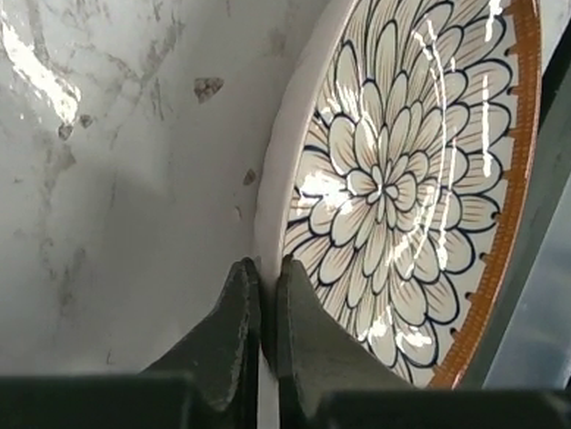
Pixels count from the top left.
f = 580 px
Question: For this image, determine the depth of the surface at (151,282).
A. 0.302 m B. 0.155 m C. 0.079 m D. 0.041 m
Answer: B. 0.155 m

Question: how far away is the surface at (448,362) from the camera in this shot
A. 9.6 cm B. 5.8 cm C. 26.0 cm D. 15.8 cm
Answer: C. 26.0 cm

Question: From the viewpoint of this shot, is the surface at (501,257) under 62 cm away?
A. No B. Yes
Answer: B. Yes

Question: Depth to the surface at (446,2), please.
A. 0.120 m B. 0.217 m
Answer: B. 0.217 m

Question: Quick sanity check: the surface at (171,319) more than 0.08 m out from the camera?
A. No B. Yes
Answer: B. Yes

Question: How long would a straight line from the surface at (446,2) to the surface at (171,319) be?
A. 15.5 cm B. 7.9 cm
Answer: A. 15.5 cm

